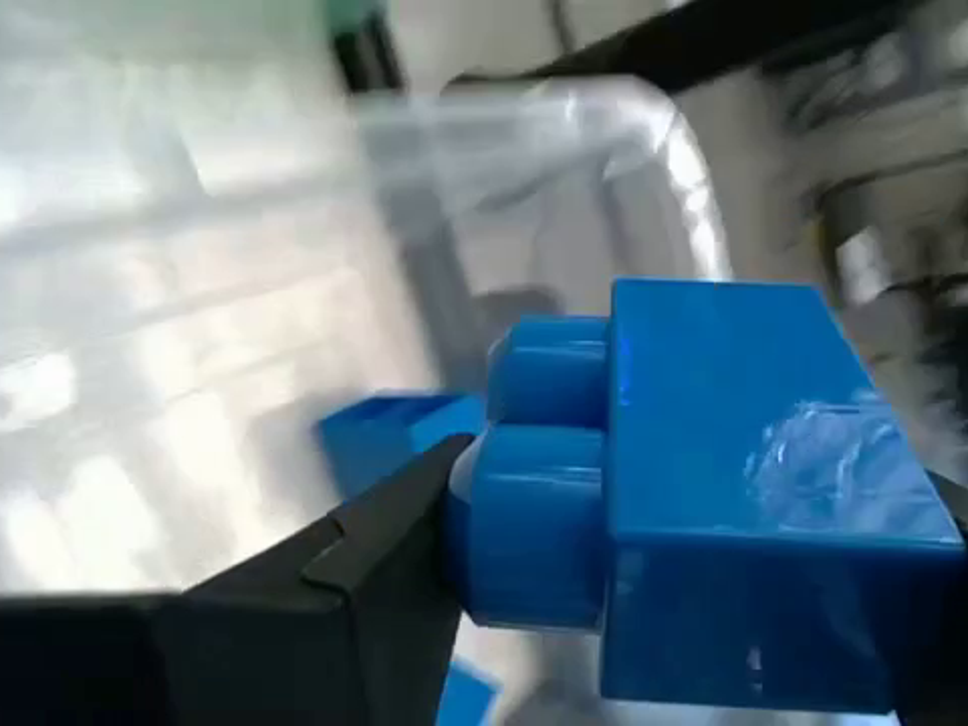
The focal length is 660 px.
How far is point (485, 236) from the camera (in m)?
0.333
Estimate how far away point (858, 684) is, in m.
0.076
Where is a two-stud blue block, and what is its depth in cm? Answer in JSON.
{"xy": [694, 511], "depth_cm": 7.3}
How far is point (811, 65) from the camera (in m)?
2.682
